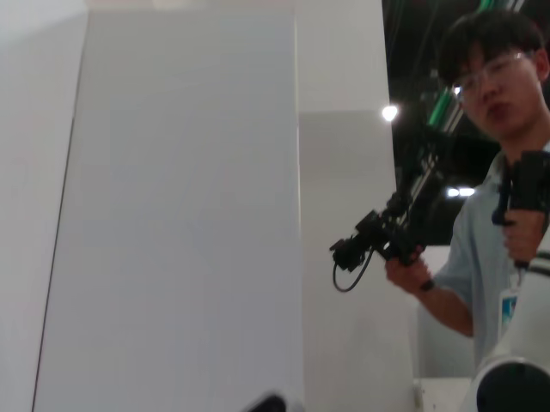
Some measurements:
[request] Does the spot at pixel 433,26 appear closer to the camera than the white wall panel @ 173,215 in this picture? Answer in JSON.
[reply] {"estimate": false}
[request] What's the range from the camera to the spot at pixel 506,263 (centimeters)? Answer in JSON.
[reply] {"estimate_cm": 105.0}
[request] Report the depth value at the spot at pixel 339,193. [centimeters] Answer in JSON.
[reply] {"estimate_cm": 188.5}
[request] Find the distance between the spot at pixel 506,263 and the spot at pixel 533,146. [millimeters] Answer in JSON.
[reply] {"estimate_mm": 242}
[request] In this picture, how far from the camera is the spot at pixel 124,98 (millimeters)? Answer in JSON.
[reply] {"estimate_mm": 938}
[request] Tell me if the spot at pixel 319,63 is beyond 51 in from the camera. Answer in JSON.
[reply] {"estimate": true}
